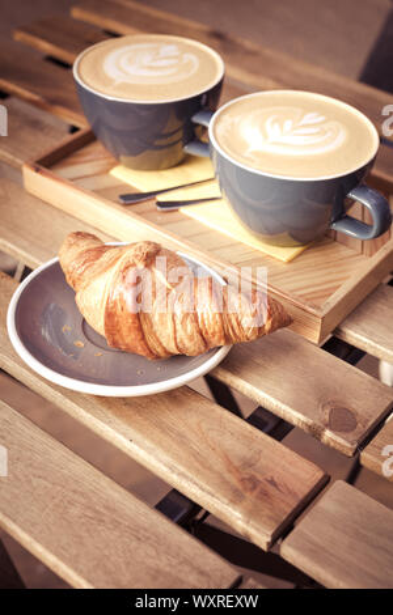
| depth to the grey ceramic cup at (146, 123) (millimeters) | 810 |
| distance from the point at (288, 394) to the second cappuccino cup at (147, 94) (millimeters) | 256 |
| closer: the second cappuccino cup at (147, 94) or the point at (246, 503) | point at (246, 503) |
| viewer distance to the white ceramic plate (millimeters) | 698 |
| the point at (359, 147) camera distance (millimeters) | 754 |
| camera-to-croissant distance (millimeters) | 667 |
